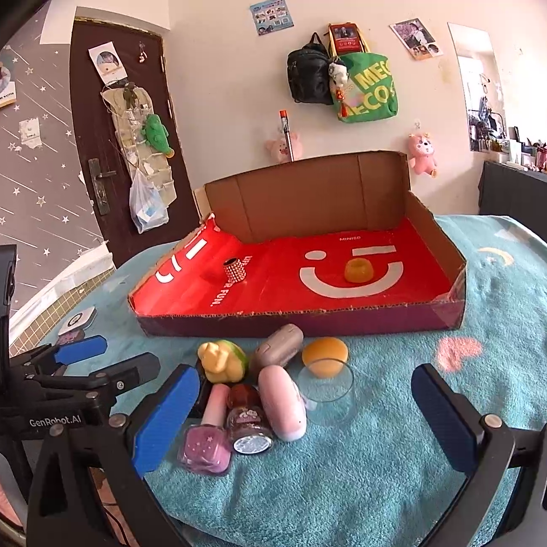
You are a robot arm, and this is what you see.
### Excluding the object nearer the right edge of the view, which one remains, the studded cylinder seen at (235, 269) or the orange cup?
the studded cylinder

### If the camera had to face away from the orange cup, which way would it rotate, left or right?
left

